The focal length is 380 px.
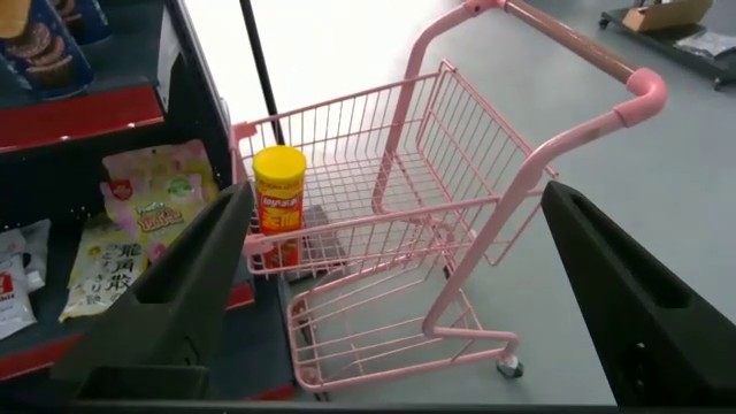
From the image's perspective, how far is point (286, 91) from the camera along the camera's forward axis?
224.7 centimetres

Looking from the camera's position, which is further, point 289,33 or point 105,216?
point 289,33

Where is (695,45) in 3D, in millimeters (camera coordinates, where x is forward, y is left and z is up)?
(2331, -2064, 1017)

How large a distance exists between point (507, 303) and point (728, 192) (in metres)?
1.242

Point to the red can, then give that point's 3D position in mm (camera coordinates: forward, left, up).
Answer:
(277, 206), at (508, 117, 2)

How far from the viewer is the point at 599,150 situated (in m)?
1.840

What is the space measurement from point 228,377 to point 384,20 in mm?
2762

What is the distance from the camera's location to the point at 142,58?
455 mm

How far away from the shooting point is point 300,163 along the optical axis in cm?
49.5

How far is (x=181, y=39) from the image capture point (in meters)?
0.637

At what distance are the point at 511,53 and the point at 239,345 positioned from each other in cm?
248.5

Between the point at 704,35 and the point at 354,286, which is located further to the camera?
the point at 704,35

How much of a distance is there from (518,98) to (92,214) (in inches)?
83.83

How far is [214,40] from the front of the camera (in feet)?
8.370

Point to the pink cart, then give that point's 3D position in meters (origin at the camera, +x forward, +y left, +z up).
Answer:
(575, 137), at (0.470, -0.265, 0.089)

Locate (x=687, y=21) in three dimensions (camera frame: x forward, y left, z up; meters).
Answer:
(2.585, -2.232, 1.294)

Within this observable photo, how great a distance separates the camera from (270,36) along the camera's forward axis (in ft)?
8.788

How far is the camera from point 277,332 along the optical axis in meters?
1.072

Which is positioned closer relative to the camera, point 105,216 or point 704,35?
point 105,216
